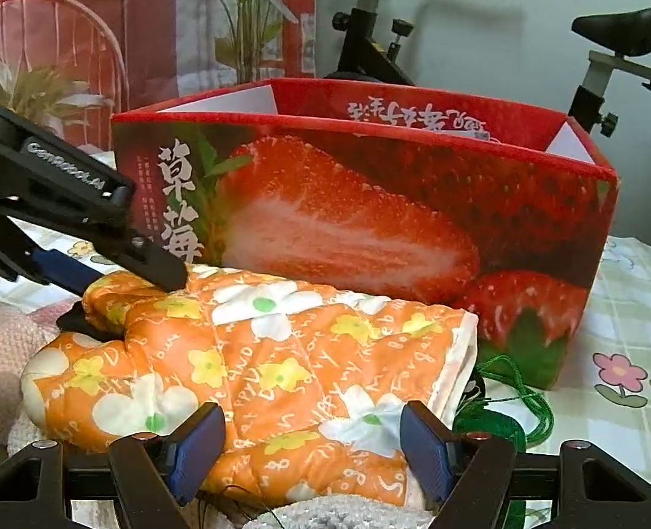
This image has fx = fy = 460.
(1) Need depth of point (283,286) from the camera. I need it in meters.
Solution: 0.230
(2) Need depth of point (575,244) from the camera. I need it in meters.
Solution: 0.195
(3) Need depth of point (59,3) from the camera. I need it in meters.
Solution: 0.543
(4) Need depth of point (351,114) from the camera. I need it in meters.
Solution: 0.443
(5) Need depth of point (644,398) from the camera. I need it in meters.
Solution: 0.223
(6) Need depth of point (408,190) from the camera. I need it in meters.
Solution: 0.220
